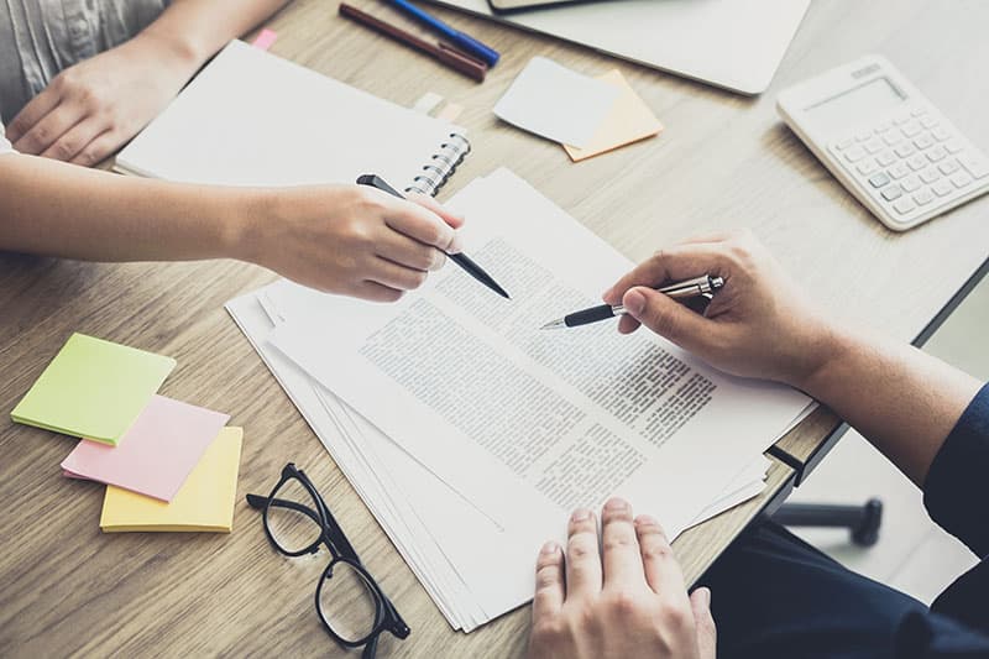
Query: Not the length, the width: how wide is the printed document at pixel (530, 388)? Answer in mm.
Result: About 219 mm.
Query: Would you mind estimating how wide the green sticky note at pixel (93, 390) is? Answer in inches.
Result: About 2.8 in.
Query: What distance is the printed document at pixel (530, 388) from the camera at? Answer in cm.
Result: About 86.9 cm.
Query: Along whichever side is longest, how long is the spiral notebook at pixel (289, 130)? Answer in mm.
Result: About 214 mm.
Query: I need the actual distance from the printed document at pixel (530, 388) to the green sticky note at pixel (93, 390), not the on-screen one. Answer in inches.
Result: About 10.4 in.
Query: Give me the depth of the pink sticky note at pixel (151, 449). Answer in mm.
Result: About 849 mm.
